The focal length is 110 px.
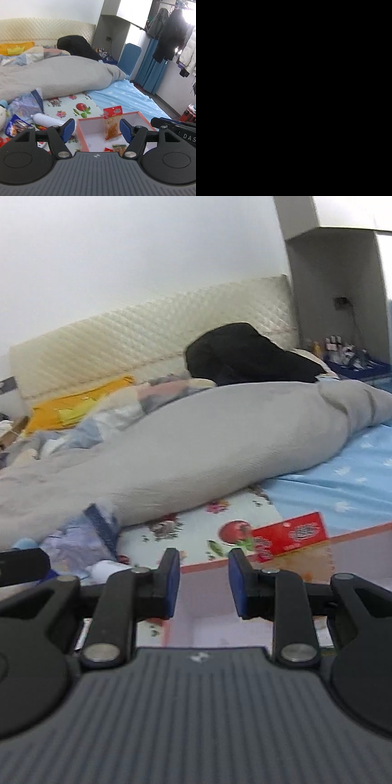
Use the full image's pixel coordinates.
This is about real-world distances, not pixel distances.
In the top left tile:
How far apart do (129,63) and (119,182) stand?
1.97 meters

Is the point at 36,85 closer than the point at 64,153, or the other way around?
the point at 64,153

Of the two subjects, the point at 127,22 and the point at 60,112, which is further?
the point at 127,22

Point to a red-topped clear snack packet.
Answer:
(112, 122)

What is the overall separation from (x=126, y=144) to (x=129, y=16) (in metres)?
1.91

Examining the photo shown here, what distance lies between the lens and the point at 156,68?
2.09 meters

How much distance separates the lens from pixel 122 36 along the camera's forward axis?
5.979 feet

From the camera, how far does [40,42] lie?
4.886ft

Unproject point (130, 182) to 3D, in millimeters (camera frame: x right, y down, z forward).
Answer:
(15, 39, 39)

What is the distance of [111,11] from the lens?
4.754ft

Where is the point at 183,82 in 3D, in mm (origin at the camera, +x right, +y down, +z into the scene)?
(1688, -285, 1752)

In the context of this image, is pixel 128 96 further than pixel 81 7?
No

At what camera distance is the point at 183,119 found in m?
1.36

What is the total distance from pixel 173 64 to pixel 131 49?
3.234ft

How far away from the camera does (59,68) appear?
0.80 meters

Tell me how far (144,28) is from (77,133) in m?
2.24

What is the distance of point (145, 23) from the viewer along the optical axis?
1688mm

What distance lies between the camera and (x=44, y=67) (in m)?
0.78
